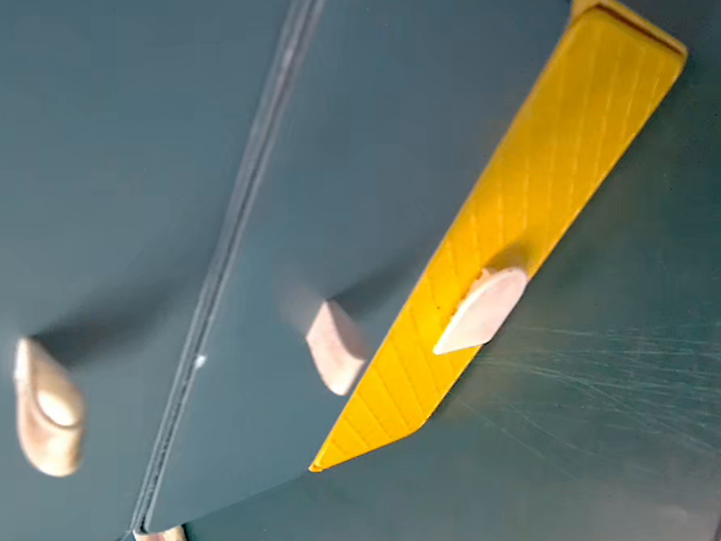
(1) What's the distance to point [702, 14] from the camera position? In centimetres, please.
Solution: approx. 18.6 centimetres
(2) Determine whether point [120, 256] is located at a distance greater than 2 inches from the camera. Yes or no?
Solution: yes
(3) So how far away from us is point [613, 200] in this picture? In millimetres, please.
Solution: approx. 206 millimetres
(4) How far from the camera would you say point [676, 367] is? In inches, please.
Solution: approx. 7.5 inches
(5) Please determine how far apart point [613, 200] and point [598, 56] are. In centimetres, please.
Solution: approx. 6.6 centimetres
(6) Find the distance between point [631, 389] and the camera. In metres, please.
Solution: approx. 0.202 metres
